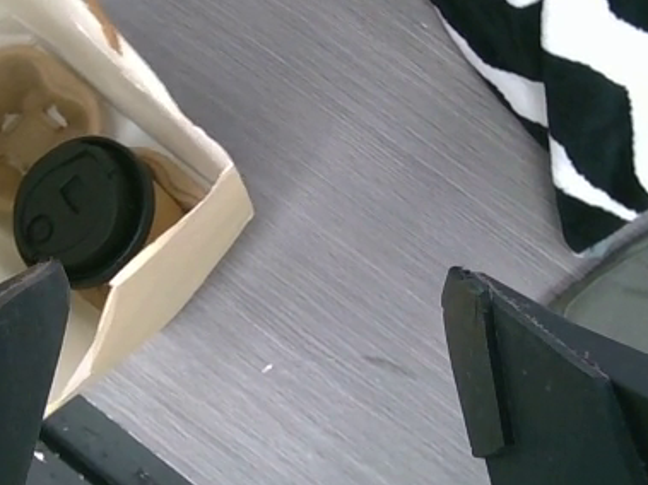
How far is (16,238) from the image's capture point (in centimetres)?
36.6

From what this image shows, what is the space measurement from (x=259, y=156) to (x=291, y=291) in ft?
0.334

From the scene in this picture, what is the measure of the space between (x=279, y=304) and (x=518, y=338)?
1.250 feet

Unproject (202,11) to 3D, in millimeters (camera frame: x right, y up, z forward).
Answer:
(-92, 175, 491)

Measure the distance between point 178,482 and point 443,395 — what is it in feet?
0.661

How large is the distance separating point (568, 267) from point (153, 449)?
330 millimetres

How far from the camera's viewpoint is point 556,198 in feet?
1.584

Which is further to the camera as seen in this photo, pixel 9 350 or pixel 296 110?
pixel 296 110

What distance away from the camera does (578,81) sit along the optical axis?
42.1 centimetres

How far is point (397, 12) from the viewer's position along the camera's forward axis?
50.6 cm

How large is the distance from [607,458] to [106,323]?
17.2cm

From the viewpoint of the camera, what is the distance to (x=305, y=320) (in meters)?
0.491

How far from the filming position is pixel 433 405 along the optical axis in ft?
1.634

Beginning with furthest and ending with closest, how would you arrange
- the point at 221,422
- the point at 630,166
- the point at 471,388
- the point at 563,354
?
the point at 221,422 > the point at 630,166 > the point at 471,388 > the point at 563,354

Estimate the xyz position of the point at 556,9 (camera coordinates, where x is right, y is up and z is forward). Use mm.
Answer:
(137, 138, 398)

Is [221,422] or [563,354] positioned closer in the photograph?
[563,354]

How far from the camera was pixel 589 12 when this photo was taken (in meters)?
0.396

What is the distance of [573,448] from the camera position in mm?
96

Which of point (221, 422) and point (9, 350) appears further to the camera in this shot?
point (221, 422)

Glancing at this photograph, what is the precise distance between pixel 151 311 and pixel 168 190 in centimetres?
16.8

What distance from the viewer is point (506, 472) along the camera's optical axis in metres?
0.122

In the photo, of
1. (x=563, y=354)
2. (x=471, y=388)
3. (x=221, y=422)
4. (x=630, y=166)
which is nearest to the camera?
(x=563, y=354)

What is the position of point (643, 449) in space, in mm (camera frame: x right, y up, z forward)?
(36, -23, 79)
